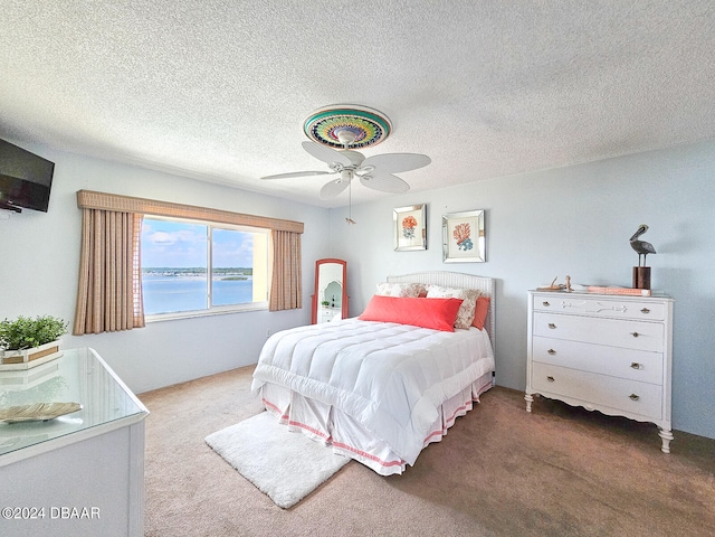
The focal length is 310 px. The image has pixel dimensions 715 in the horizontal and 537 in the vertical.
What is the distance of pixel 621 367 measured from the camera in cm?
238

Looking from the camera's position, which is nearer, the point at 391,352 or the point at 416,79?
the point at 416,79

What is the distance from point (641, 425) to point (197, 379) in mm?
4358

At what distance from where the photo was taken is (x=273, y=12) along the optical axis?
1.28 meters

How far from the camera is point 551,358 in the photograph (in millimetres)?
2703

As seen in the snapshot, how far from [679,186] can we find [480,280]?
5.95 feet

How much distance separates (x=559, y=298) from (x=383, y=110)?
2140mm

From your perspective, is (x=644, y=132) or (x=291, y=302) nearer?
(x=644, y=132)

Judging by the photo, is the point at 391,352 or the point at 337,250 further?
the point at 337,250

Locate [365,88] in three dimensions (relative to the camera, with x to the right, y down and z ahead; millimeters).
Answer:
(49, -1043, 1788)

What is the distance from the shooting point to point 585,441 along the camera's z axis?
2328 millimetres

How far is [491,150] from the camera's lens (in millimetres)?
2723

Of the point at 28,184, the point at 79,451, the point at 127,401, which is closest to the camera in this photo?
the point at 79,451

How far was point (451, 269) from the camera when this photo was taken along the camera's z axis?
3.89 metres

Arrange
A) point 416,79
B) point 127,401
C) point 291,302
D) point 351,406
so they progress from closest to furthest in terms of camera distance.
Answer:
1. point 127,401
2. point 416,79
3. point 351,406
4. point 291,302

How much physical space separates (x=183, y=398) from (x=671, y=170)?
4878 millimetres

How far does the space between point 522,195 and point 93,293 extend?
442 centimetres

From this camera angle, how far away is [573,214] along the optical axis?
305cm

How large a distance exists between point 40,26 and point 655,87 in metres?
3.11

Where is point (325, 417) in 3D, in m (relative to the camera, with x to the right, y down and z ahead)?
(-0.23, 1.10, 2.26)

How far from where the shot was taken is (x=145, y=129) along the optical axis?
2348 millimetres

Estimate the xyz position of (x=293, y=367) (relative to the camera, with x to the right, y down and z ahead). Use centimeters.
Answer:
(-51, 78, 242)

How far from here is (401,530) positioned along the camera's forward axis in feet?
4.98
